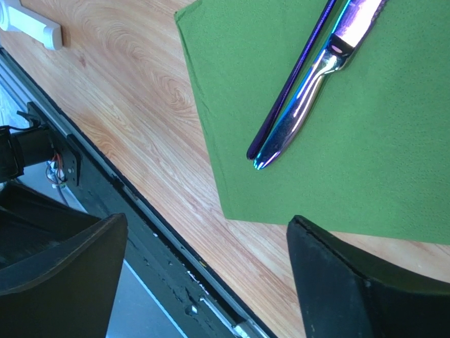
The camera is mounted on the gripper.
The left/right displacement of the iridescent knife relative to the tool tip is 8.8 centimetres to the right.
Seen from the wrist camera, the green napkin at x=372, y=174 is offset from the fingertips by 11.0 centimetres to the right.
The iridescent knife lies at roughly 19.4 centimetres from the camera.
